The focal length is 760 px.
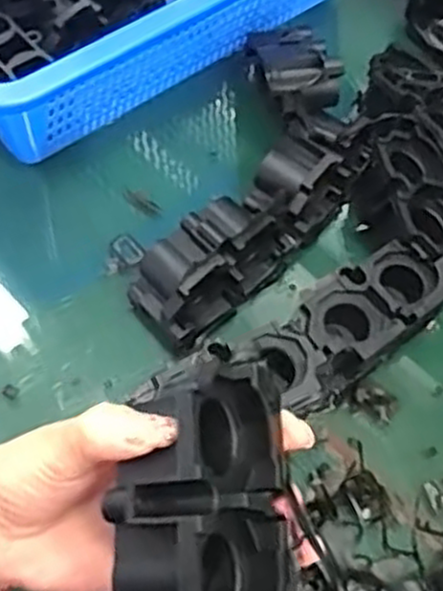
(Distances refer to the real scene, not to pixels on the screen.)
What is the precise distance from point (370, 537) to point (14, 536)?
206 millimetres

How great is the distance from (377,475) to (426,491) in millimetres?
29

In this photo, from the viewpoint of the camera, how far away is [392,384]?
477mm

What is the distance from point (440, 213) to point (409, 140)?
0.180 ft

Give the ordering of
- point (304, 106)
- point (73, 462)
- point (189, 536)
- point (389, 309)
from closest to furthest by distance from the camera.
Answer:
1. point (189, 536)
2. point (73, 462)
3. point (389, 309)
4. point (304, 106)

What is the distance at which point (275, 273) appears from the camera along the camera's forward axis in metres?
0.498

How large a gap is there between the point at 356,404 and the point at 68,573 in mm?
214

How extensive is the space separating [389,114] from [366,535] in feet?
0.883

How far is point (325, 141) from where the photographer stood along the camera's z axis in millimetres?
496

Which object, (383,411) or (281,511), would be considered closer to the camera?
(281,511)

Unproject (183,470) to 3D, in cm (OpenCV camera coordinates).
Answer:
(-1.3, 5.8, 25.9)

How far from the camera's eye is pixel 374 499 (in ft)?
1.443

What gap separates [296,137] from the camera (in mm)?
503

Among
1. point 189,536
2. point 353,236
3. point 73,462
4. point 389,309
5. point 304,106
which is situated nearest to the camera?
point 189,536

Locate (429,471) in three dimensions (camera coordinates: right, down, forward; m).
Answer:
(0.121, 0.102, 0.454)

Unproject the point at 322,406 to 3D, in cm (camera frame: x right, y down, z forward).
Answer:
(6.0, 6.5, 45.8)

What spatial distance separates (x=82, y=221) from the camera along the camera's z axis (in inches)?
22.52

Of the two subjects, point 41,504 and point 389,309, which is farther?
point 389,309

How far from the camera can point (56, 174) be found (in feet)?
1.767

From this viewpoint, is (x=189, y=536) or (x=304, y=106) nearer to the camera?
(x=189, y=536)

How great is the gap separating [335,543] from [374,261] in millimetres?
166

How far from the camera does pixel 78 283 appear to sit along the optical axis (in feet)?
1.981

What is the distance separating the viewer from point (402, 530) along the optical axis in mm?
434
